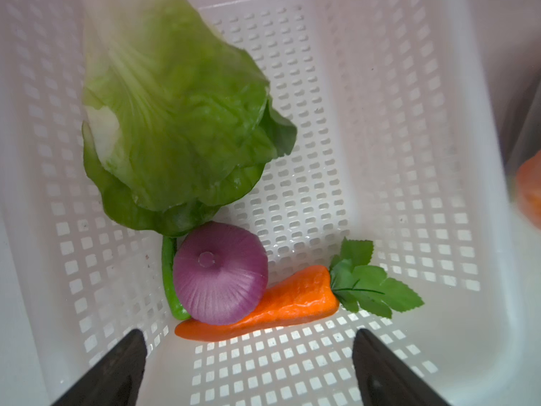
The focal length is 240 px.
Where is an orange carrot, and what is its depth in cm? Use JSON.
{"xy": [300, 300], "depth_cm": 19.7}
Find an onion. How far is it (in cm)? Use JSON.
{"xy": [221, 260], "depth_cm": 17.3}
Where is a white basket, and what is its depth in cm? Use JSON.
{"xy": [389, 174], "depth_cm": 19.8}
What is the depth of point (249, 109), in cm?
12.4
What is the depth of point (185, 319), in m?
0.214
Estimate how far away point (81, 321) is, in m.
0.143
